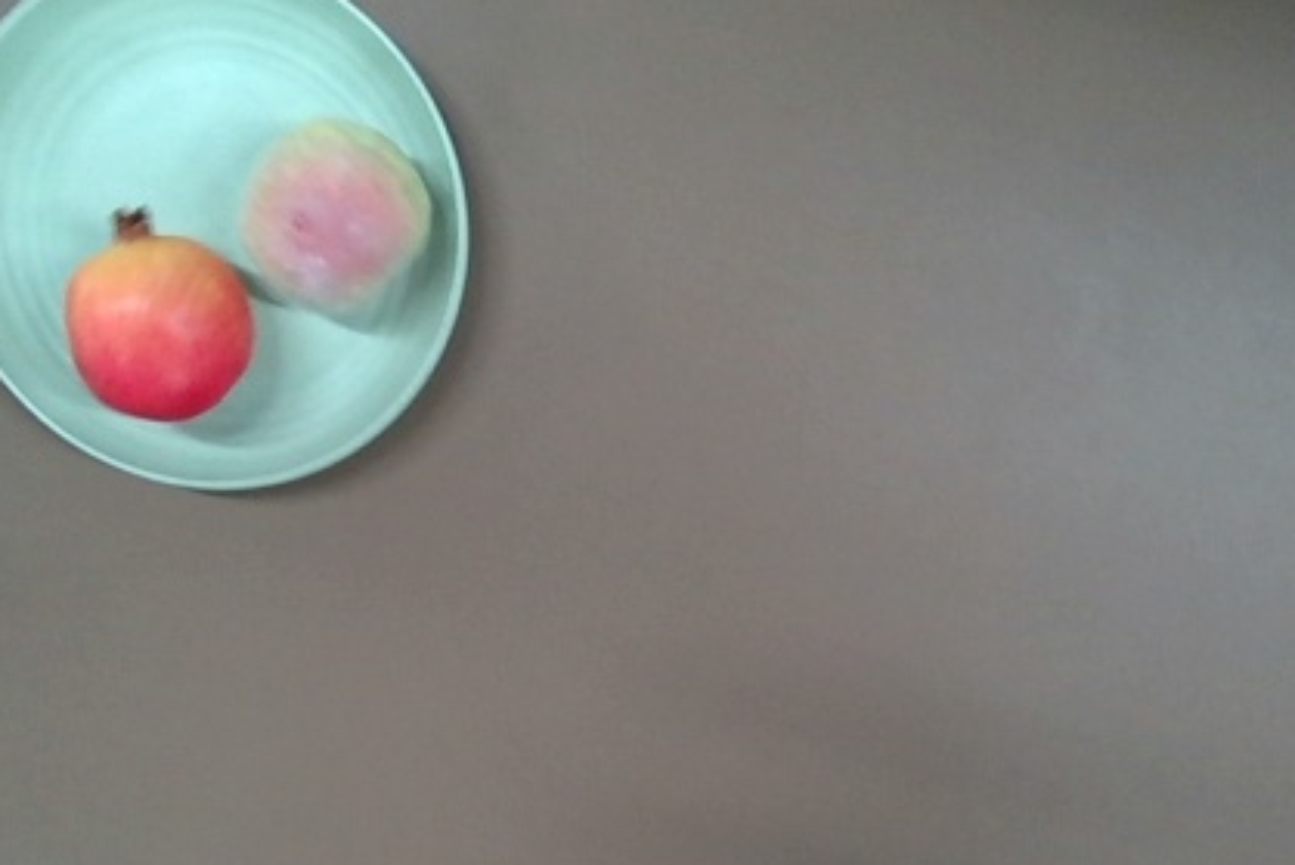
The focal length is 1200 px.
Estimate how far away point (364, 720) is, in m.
0.591
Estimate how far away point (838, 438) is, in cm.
56.9
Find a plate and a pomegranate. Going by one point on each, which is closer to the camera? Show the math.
Plate: pixel (137, 79), depth ≈ 51.9 cm
Pomegranate: pixel (159, 311), depth ≈ 43.1 cm
Comparison: 43.1 < 51.9
Closer to the camera: pomegranate
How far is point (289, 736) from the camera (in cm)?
59.2
